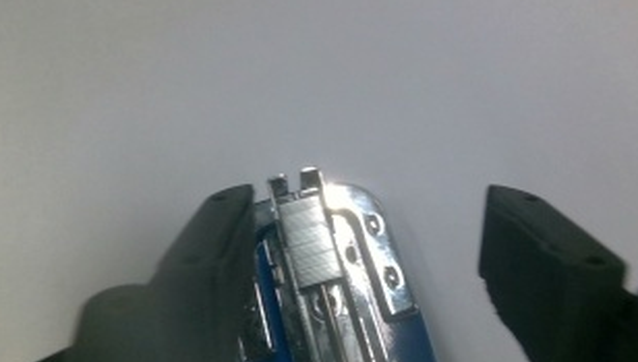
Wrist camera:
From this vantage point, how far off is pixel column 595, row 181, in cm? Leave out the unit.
16
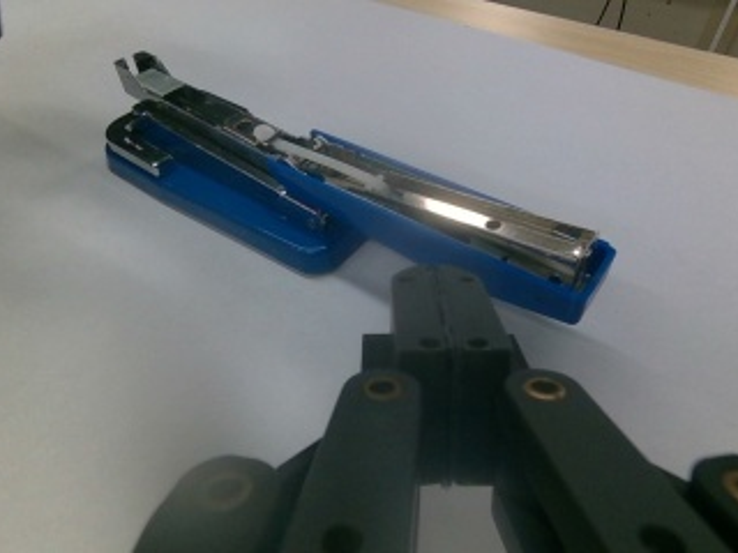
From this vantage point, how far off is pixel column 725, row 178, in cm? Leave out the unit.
20
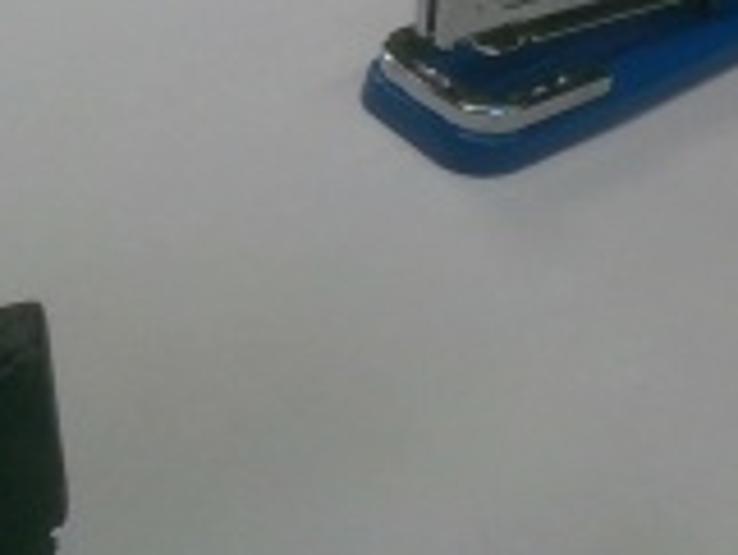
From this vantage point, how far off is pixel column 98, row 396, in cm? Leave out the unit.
20
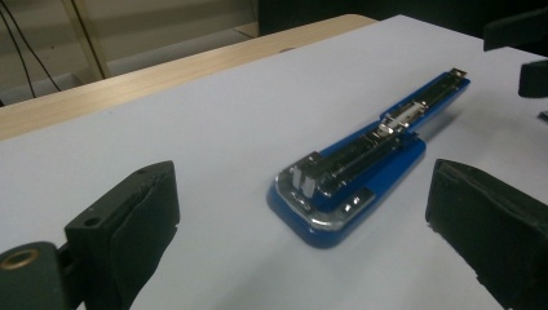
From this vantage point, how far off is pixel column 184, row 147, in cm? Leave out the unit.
22
